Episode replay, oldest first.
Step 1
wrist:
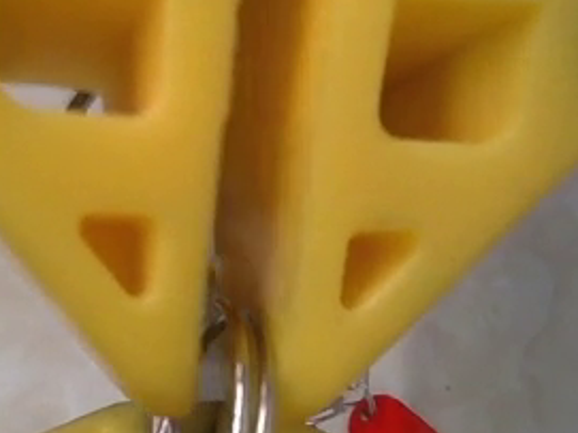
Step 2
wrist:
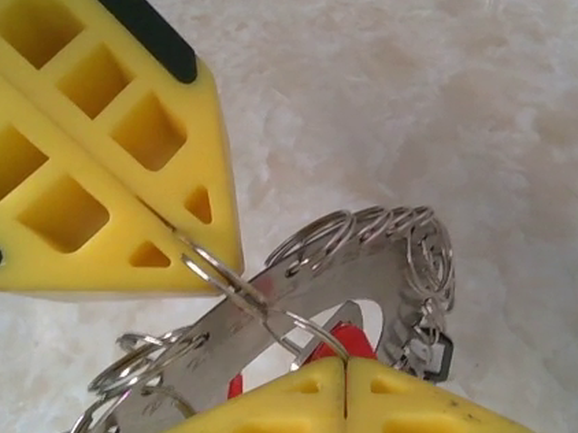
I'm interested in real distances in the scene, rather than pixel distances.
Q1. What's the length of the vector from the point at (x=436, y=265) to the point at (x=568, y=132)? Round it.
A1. roughly 0.28 m

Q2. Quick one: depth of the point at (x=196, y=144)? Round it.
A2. 0.10 m or so.

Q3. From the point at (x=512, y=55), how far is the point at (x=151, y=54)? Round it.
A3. Best guess: 0.40 m.

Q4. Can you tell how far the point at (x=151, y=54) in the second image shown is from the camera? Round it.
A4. Roughly 0.09 m.

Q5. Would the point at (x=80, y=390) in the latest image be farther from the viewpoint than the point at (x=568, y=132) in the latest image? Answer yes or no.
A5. No.

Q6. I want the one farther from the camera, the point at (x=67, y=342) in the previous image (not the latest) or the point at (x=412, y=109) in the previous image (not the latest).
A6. The point at (x=67, y=342) in the previous image (not the latest), by depth.

